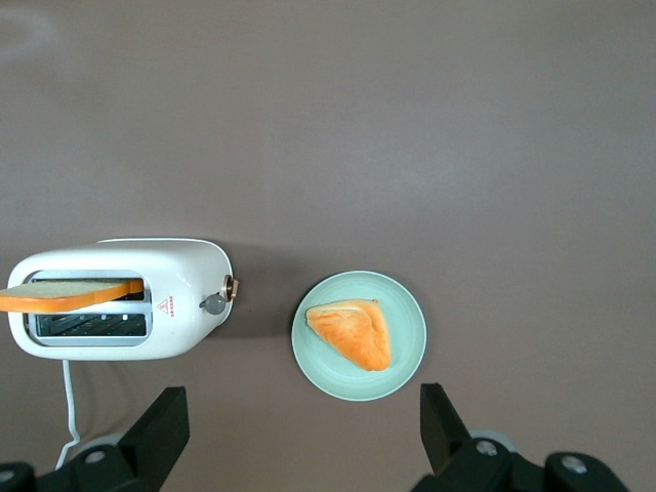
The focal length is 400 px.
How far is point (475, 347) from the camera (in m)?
0.616
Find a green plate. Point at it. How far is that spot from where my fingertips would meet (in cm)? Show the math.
Where the fingertips would meet: at (307, 382), depth ~ 15.5 cm
Green plate: at (333, 373), depth ~ 61.4 cm
Ahead = object depth - fingertip depth = 61.4 - 15.5 = 45.9 cm
Right of the fingertips ~ 1.2 cm
Down from the fingertips ~ 14.4 cm
Total distance = sqrt(ahead**2 + right**2 + down**2) = sqrt(45.9**2 + 1.2**2 + 14.4**2) = 48.1 cm
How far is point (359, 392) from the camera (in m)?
0.610
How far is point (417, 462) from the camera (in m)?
0.632
